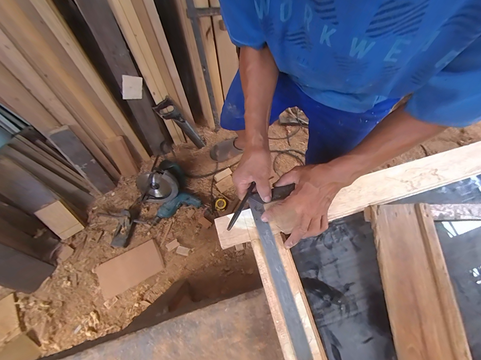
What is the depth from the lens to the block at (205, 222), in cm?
105.1
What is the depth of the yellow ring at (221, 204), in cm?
108.3
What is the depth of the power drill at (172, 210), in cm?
105.4
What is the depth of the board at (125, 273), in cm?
94.8
